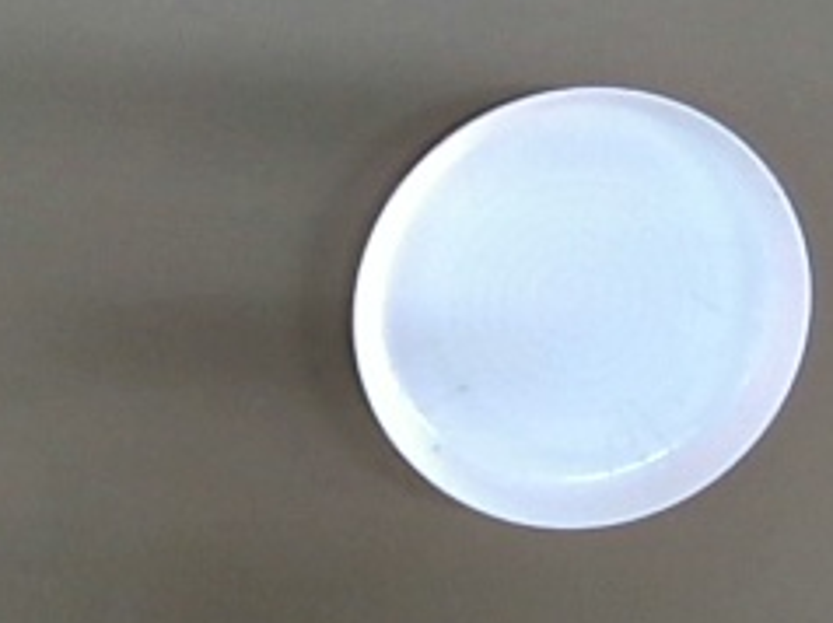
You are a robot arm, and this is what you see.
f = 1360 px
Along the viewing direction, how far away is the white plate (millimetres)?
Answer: Approx. 556 mm.
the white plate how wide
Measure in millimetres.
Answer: Approx. 183 mm.
